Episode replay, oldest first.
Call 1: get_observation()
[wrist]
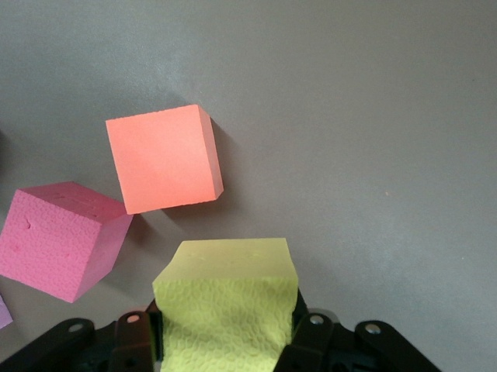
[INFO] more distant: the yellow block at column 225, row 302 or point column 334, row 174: point column 334, row 174
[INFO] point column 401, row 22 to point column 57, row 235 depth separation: 44 millimeters
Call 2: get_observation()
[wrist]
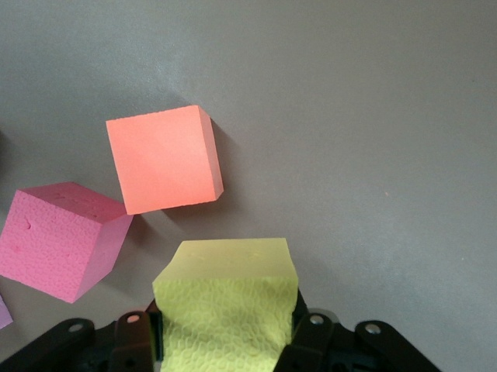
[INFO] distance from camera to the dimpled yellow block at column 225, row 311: 122 millimeters
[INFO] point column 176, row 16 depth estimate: 240 millimeters
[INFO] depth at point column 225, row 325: 122 millimeters
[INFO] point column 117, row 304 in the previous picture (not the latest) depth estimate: 261 millimeters
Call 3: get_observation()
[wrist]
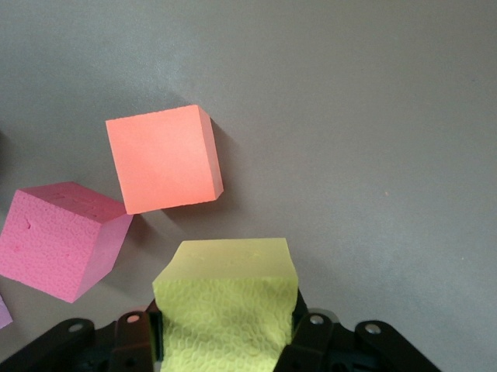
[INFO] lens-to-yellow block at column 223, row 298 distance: 121 millimeters
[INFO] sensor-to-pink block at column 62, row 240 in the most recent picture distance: 196 millimeters
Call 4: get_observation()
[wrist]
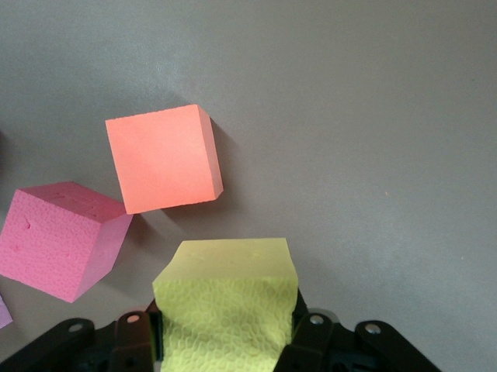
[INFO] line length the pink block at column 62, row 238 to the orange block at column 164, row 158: 86 millimeters
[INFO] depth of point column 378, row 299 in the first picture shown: 261 millimeters
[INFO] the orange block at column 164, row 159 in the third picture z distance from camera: 191 millimeters
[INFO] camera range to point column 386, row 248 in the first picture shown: 257 millimeters
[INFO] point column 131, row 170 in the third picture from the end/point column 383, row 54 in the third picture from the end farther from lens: point column 383, row 54 in the third picture from the end
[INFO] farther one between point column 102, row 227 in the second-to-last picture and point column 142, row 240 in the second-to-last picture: point column 142, row 240 in the second-to-last picture
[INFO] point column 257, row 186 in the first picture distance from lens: 252 millimeters
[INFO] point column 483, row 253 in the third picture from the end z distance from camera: 257 millimeters
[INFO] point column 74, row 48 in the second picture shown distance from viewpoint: 242 millimeters
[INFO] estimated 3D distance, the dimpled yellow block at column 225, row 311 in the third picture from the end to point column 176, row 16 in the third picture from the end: 228 millimeters
